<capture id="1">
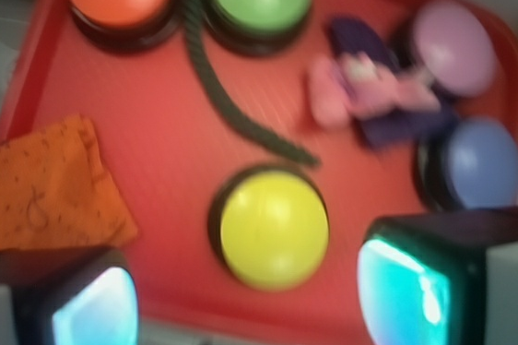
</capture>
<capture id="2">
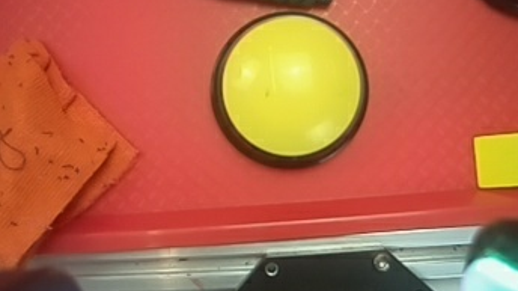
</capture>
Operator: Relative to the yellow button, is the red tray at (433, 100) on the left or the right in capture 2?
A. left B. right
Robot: B.
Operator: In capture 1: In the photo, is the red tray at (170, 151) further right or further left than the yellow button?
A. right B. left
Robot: B.
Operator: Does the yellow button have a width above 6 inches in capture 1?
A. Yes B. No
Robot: B.
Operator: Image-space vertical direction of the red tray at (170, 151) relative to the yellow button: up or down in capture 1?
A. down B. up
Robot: B.
